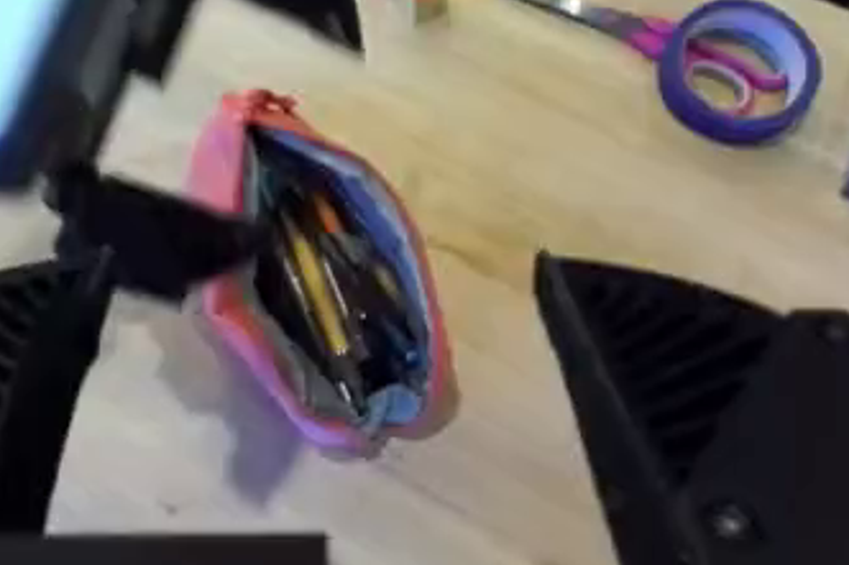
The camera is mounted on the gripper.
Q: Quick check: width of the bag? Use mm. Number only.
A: 118
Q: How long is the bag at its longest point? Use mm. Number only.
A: 221
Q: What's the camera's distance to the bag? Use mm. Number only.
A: 534
